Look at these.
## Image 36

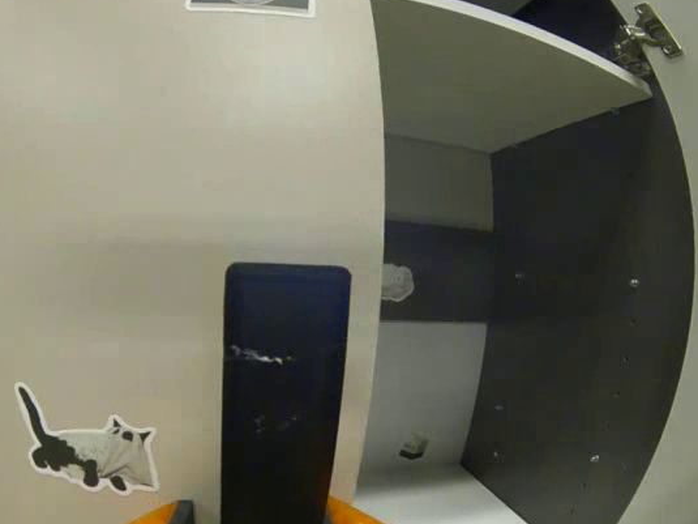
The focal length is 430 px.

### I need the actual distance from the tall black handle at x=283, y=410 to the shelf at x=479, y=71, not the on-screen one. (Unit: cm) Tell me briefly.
Around 29.3 centimeters.

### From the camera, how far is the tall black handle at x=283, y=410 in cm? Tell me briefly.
Close to 9.3 centimeters.

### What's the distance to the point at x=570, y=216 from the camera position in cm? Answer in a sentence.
It's about 35.0 centimeters away.

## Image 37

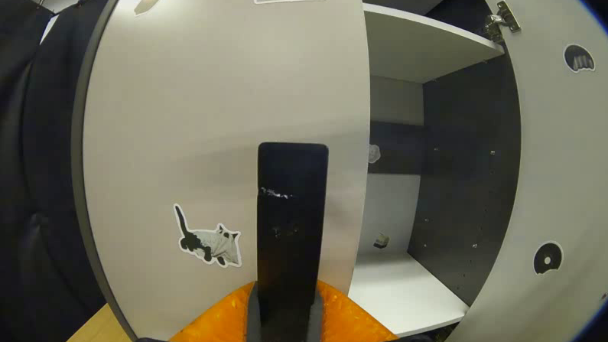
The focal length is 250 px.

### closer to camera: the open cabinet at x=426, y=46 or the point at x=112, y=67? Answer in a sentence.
The point at x=112, y=67 is the nearer one.

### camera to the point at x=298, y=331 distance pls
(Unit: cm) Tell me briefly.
Roughly 11.3 centimeters.

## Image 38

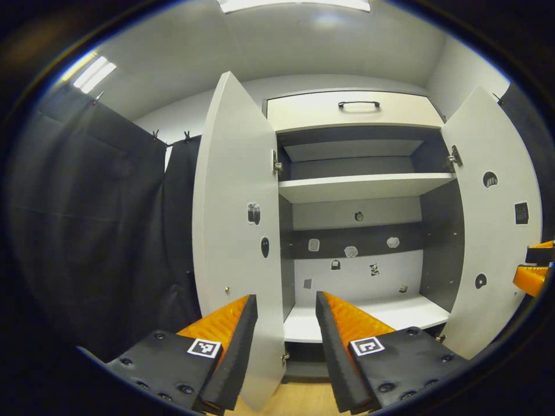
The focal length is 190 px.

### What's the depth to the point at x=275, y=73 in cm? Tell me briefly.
Roughly 132.2 centimeters from the viewpoint.

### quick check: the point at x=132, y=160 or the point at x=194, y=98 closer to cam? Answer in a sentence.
The point at x=132, y=160 is in front.

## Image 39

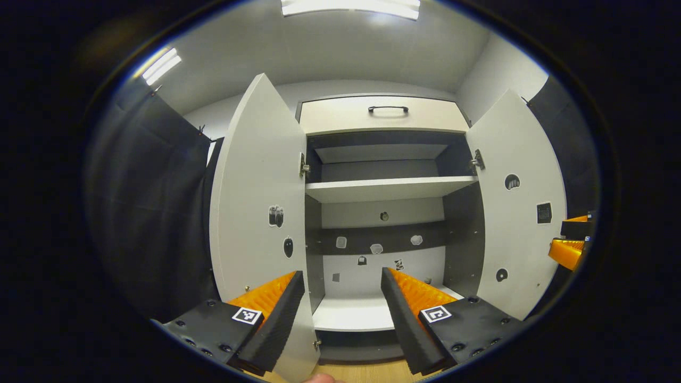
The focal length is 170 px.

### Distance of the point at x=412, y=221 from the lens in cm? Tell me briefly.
Roughly 60.5 centimeters.

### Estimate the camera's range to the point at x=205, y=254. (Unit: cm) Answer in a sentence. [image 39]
That's 62.7 centimeters.

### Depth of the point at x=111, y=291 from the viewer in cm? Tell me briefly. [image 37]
About 18.4 centimeters.

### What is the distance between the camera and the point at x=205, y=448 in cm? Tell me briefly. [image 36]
11.9 centimeters or so.

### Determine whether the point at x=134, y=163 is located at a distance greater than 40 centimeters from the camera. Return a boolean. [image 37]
False

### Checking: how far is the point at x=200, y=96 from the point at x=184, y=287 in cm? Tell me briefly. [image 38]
Roughly 185.5 centimeters in a straight line.

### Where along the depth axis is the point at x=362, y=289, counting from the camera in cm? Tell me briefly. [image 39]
Maybe 62.3 centimeters.

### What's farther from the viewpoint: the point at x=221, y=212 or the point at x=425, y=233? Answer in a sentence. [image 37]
The point at x=425, y=233 sits farther back.

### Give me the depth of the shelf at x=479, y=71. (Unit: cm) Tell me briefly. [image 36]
Roughly 27.0 centimeters.

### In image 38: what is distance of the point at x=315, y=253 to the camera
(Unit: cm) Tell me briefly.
Around 65.3 centimeters.

